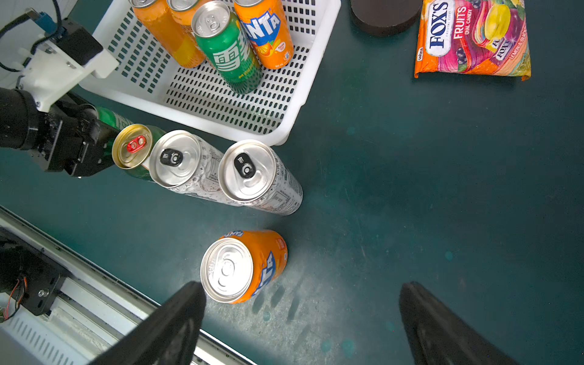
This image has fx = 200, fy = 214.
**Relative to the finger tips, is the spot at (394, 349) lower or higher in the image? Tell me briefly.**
The spot at (394, 349) is lower in the image.

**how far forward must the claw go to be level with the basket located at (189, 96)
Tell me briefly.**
Something like 14.0 in.

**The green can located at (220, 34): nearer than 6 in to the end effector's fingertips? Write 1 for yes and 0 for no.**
0

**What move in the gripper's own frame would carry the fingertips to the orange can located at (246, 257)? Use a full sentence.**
It's 2.0 in left, 2.4 in down and 3.2 in forward in the gripper's frame.

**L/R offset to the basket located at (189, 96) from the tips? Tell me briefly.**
I'd say 8.3 in left.

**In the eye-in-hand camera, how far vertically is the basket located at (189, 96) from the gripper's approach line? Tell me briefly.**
Jog 1.7 in up.

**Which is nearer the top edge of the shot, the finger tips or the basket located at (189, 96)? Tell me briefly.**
The basket located at (189, 96) is closer to the top edge than the finger tips.

